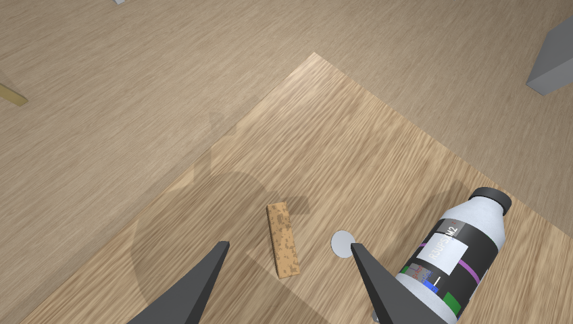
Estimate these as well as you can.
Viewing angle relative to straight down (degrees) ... 20
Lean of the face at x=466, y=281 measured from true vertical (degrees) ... 84
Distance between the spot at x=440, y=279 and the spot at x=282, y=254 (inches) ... 5
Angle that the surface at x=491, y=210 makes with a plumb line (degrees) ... 62
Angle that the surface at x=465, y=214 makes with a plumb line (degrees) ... 35
